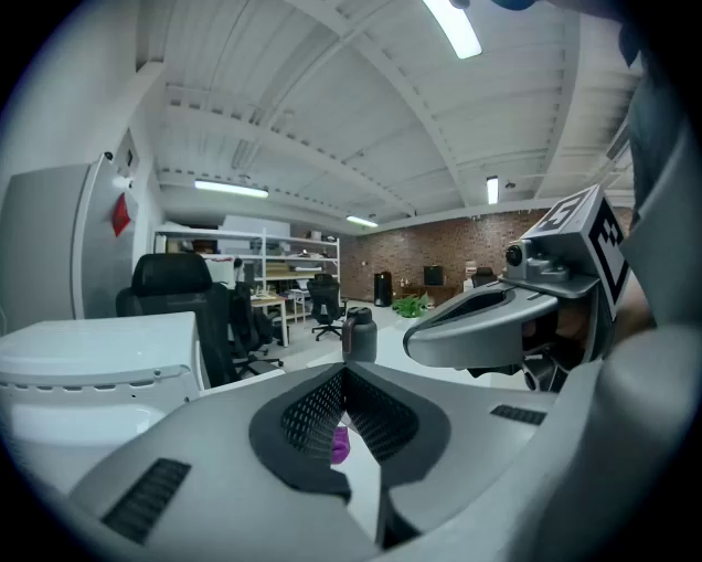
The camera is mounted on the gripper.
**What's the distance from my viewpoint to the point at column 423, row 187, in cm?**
Approximately 312.9cm

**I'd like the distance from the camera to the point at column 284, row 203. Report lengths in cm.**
Approximately 359.4cm

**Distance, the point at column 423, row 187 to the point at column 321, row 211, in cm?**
Approximately 257.8cm

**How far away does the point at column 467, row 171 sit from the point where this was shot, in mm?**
Approximately 2318mm

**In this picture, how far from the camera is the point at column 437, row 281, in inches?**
Approximately 168.3in

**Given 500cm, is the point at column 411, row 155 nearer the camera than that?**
Yes

